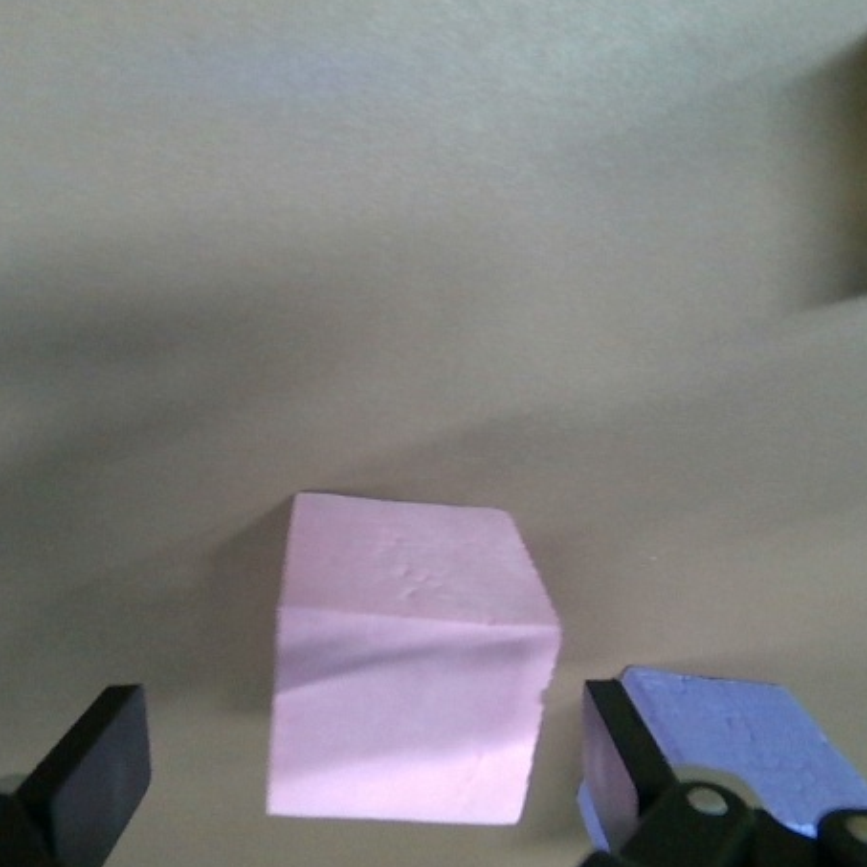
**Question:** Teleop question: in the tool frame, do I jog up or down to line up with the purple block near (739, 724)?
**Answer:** down

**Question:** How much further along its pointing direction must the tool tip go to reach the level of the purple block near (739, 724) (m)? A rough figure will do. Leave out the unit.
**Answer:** 0.06

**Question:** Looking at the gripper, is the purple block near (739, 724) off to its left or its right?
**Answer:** right

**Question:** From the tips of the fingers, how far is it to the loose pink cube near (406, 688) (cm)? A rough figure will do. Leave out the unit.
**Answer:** 1

